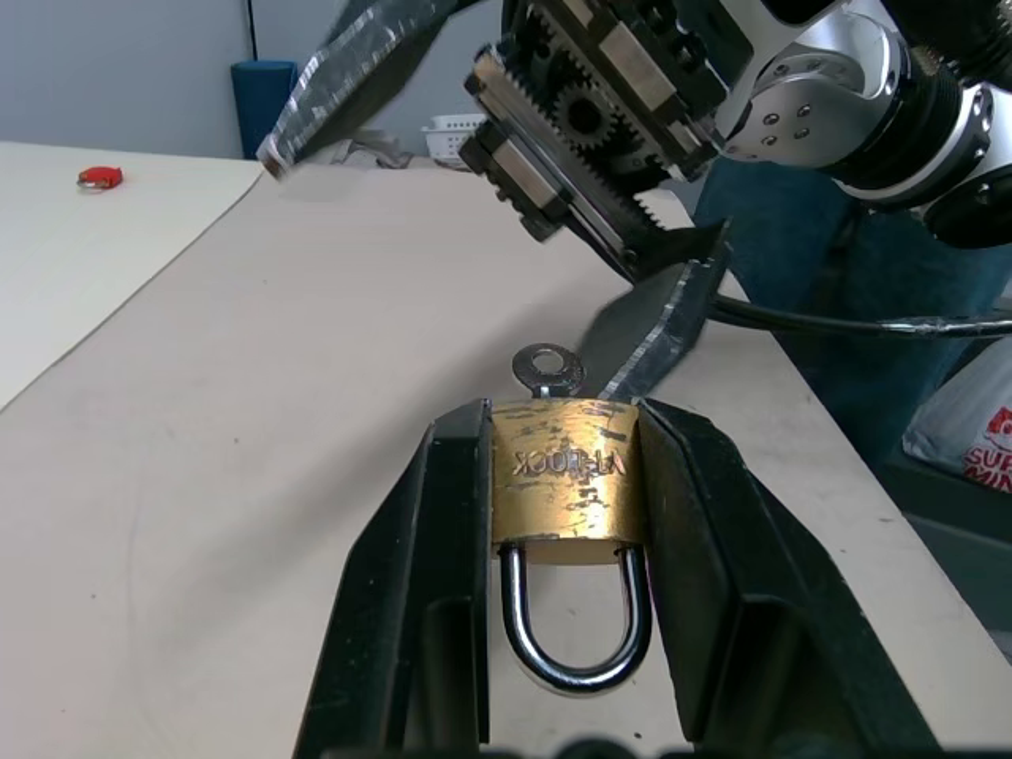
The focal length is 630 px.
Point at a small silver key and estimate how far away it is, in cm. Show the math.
Pixel: (549, 369)
Edges: (513, 370), (584, 370)
Size in pixels = 584 - 513 = 71 px
Actual size ≈ 1.3 cm
Depth = focal length × actual size / size in pixels = 630 × 1.3 / 71 = 11.5 cm
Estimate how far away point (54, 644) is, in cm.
18.4
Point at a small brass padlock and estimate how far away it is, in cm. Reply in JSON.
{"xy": [568, 494], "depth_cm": 8.3}
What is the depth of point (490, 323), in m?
0.36
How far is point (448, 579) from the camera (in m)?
0.06
